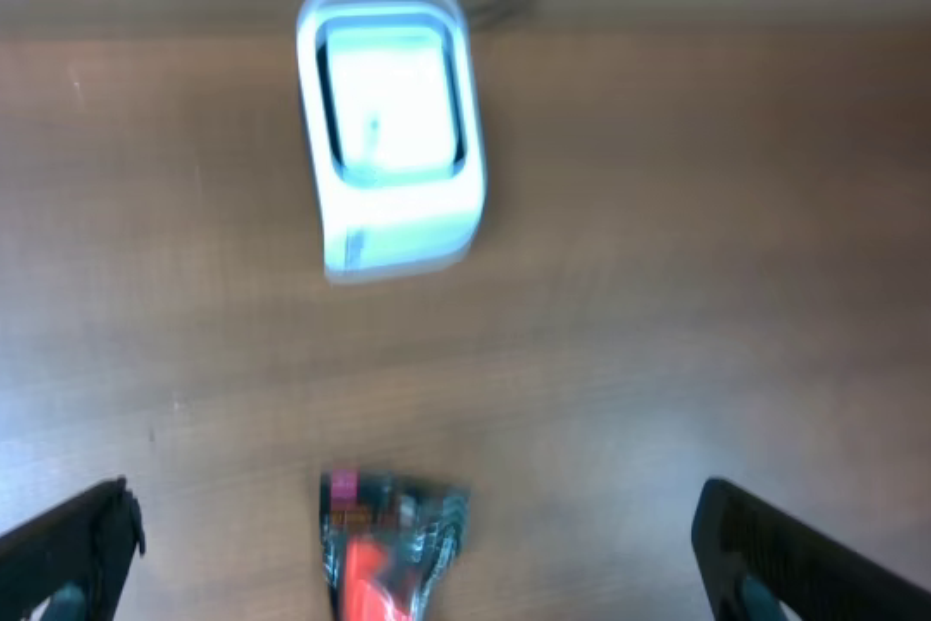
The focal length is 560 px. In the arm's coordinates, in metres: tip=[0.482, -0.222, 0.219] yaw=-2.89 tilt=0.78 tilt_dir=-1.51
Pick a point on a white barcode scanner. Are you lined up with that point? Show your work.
White barcode scanner: at (383, 49)
Where the gripper would land if lowered vertically: (333, 495)
Offset right in the image ~ 0.008 m
Offset up in the image ~ 0.219 m
Image right, in the arm's axes = (cos(yaw), sin(yaw)) = (cos(-2.89), sin(-2.89)) = (-0.969, -0.249)
Image up, in the arm's axes = (-sin(yaw), cos(yaw)) = (0.249, -0.969)
Move = offset right * image right + offset up * image up = 0.008 * (-0.969, -0.249) + 0.219 * (0.249, -0.969) = (0.047, -0.214) m
New position = tip + move = (0.482, -0.222) + (0.047, -0.214) = (0.529, -0.436) m
Distance to move = sqrt(0.047**2 + (-0.214)**2) = 0.219 m
Lined up (within 0.02 m)? 0.219 >= 0.02, so no
